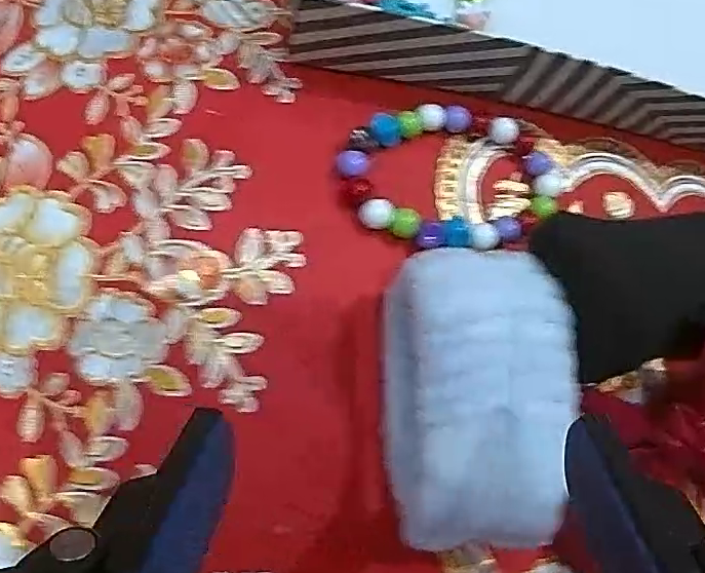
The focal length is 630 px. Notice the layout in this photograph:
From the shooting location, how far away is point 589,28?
253 millimetres

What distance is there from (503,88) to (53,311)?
0.560 ft

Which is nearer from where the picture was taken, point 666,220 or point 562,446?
point 562,446

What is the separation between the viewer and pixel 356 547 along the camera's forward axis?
17.6 centimetres

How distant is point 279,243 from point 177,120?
5.6 centimetres

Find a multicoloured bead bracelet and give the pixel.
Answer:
(446, 186)

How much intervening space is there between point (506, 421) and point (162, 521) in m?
0.094

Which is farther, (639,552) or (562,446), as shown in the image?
(562,446)

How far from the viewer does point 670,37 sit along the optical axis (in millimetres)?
265

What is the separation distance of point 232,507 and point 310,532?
24 mm

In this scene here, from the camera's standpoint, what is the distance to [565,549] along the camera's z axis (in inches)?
7.13

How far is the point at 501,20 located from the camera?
242 mm

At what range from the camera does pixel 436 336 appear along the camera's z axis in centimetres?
16.1

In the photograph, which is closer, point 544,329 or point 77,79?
point 544,329

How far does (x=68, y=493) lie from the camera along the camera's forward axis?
0.536 ft

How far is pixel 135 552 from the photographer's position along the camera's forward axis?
0.255ft

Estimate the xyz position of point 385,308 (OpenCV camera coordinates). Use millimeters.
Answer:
(10, 7, 191)

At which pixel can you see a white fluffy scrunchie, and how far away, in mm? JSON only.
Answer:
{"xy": [477, 403], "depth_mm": 154}

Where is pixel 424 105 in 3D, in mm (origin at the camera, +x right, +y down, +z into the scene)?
(26, -66, 223)
